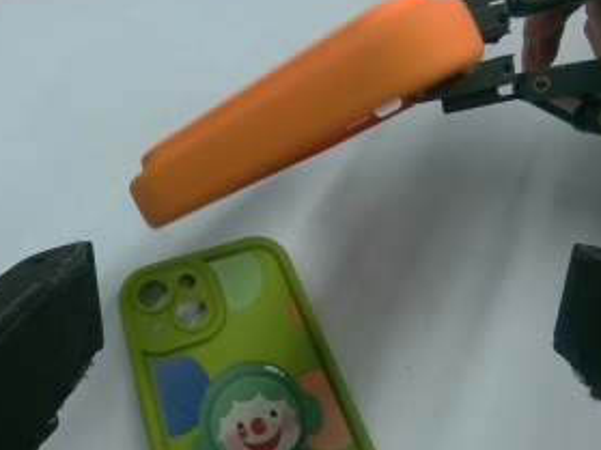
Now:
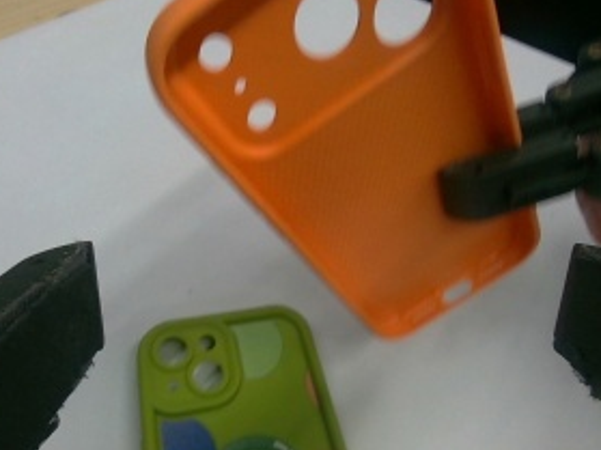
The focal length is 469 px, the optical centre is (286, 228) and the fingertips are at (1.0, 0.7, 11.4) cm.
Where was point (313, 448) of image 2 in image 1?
[304, 366]
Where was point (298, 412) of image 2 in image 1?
[285, 335]
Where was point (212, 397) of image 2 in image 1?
[199, 332]
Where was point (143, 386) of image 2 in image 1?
[129, 331]
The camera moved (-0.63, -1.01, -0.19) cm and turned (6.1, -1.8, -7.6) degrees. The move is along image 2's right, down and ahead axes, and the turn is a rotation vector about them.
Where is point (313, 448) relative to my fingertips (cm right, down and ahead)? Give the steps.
In image 1: (304, 366)
Lens distortion: small
With the camera's turn undone = (304, 366) rotated by (-6.1, 1.8, 7.6) degrees = (297, 425)
Parallax in y = 425 − 448 = -23 px
Pixels from centre = 425 − 228 = 197 px
Depth = (focal length × move down − pixels from centre × move ahead) ÷ parallax = (469 × (-1.01) − 197 × (-0.19)) ÷ (-23) = (-473.69 − (-37.43)) ÷ (-23) = -436.26 ÷ (-23) = 19.0 cm
Right of the camera = (x − centre x) × depth ÷ focal length = (313 − 286) × 19.0 ÷ 469 = 1.1 cm
Down from the camera = (y − centre y) × depth ÷ focal length = (448 − 228) × 19.0 ÷ 469 = 8.9 cm
From the fingertips = (right, down, depth) − fingertips = (1.1, 8.9, 19.0) − (1.0, 0.7, 11.4) = (0.1, 8.2, 7.6) cm
Is that point where the fingertips would close? no
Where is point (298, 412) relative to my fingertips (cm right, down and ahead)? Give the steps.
In image 1: (285, 335)
Lens distortion: small
With the camera's turn undone = (285, 335) rotated by (-6.1, 1.8, 7.6) degrees = (282, 389)
Parallax in y = 389 − 412 = -23 px
Pixels from centre = 389 − 228 = 161 px
Depth = (focal length × move down − pixels from centre × move ahead) ÷ parallax = (469 × (-1.01) − 161 × (-0.19)) ÷ (-23) = (-473.69 − (-30.59)) ÷ (-23) = -443.1 ÷ (-23) = 19.3 cm
Right of the camera = (x − centre x) × depth ÷ focal length = (298 − 286) × 19.3 ÷ 469 = 0.5 cm
Down from the camera = (y − centre y) × depth ÷ focal length = (412 − 228) × 19.3 ÷ 469 = 7.6 cm
From the fingertips = (right, down, depth) − fingertips = (0.5, 7.6, 19.3) − (1.0, 0.7, 11.4) = (-0.5, 6.9, 7.9) cm
Is that point where the fingertips would close? no
